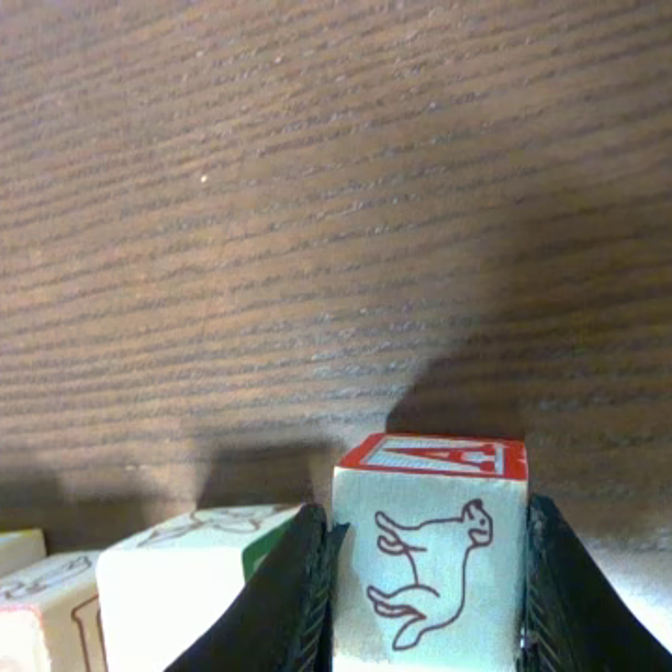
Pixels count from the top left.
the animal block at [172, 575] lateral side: left
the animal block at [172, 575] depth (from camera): 4.1 inches
